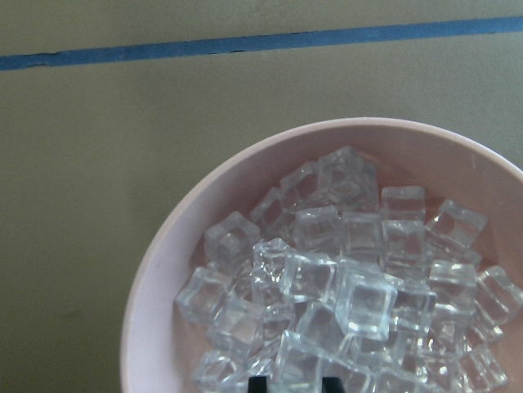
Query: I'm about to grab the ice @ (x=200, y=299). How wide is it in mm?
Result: Approx. 22 mm
